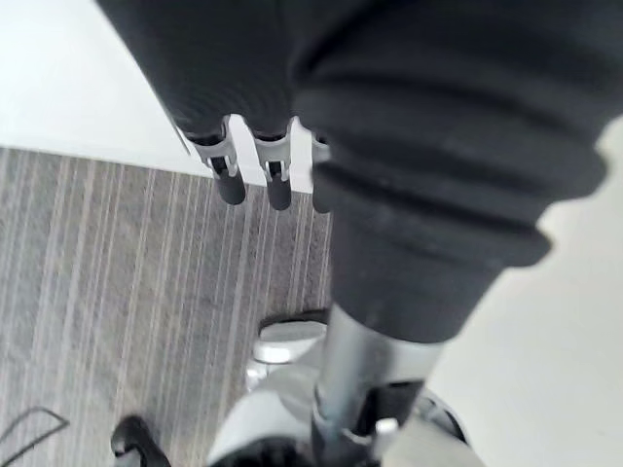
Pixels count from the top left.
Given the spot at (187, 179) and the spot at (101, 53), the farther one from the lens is the spot at (187, 179).
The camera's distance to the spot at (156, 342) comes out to 60.0 centimetres.
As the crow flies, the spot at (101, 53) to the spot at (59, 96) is 15.3 centimetres.
